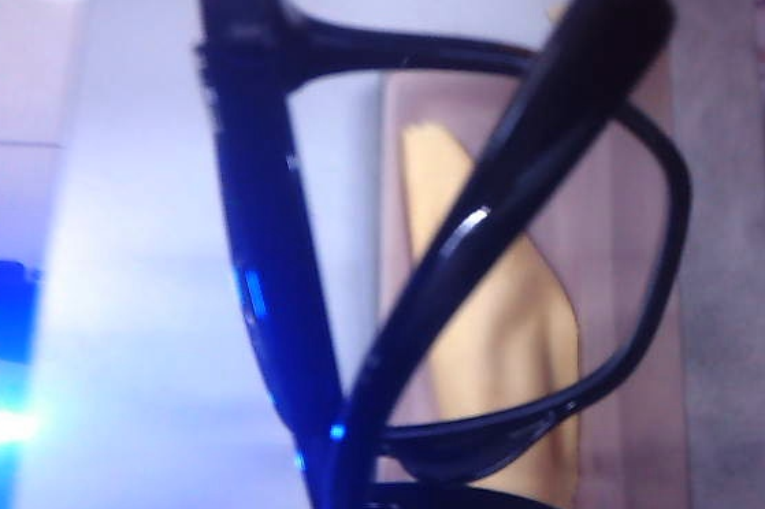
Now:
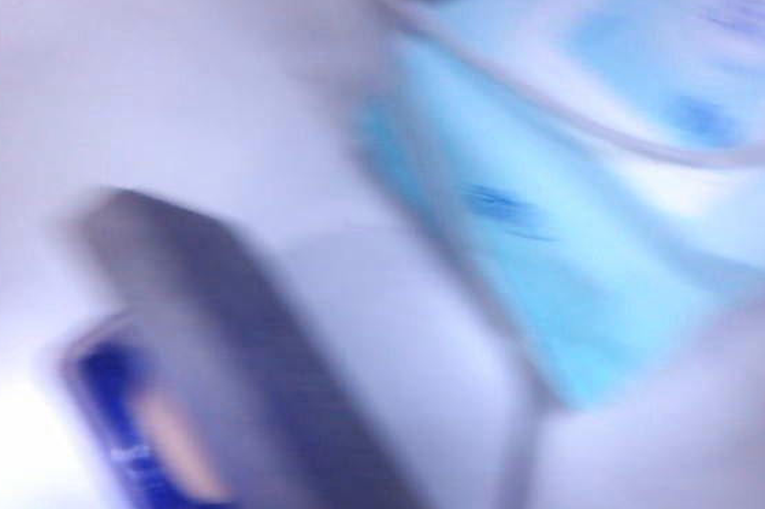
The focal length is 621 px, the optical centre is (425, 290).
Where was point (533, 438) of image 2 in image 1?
out of view
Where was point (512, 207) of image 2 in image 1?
out of view
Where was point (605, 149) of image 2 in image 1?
out of view
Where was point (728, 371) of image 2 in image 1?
out of view
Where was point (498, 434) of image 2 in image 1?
out of view
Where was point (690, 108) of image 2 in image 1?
out of view
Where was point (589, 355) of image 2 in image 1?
out of view
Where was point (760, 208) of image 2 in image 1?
out of view
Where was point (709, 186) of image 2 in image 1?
out of view
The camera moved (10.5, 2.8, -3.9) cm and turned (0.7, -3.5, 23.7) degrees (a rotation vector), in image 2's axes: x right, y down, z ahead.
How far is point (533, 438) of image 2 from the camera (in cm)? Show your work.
Match in image 1: out of view, so can't triangulate
Depth by eye ≈ 20.6 cm
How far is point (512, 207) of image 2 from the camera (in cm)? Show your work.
Match in image 1: out of view, so can't triangulate
Depth by eye ≈ 17.8 cm
